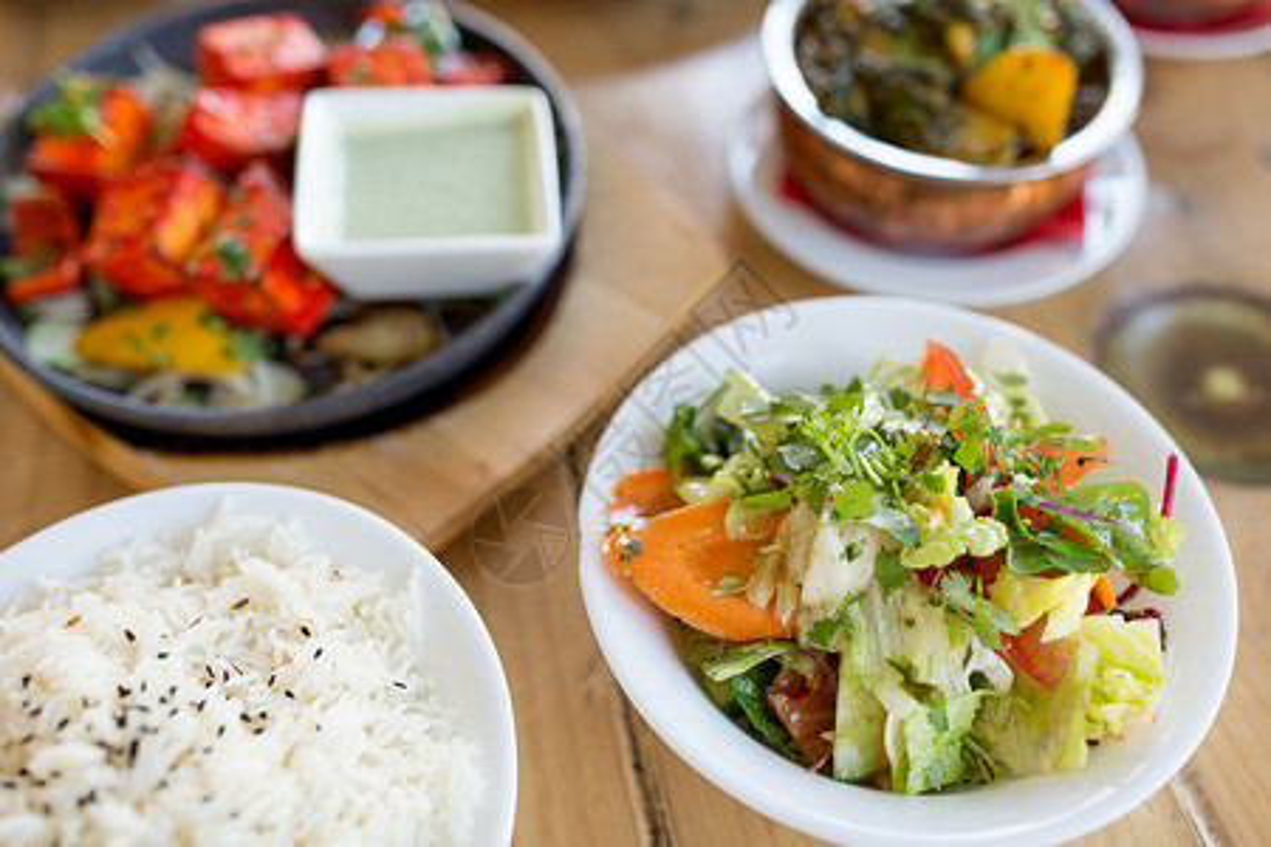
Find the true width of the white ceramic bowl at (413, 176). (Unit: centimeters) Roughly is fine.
Something like 9 centimeters.
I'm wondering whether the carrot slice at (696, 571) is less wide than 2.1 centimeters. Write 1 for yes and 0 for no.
0
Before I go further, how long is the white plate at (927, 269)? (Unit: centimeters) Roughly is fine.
Best guess, 13 centimeters.
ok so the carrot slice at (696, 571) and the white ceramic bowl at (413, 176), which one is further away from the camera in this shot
I'd go with the white ceramic bowl.
